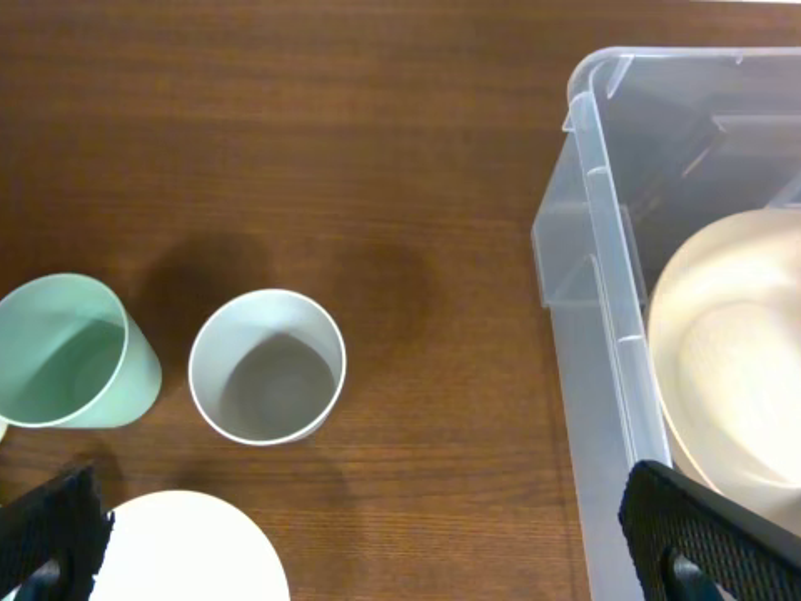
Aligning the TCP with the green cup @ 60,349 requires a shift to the left.
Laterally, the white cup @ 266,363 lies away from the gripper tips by 6.8 cm to the left.
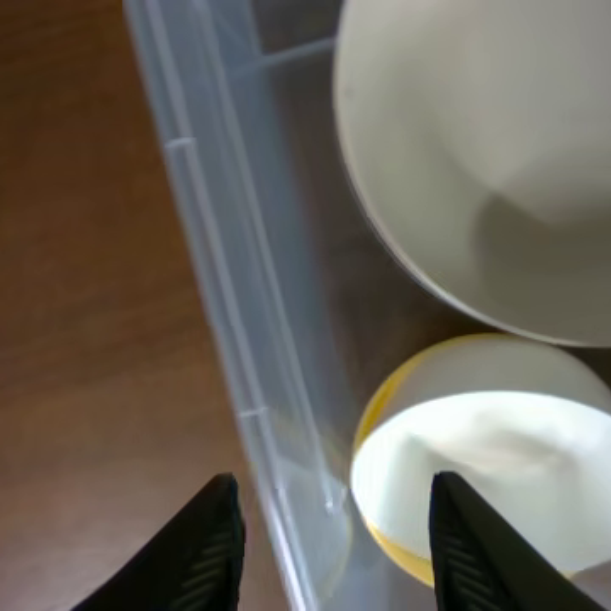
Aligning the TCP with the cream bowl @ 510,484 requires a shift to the right.
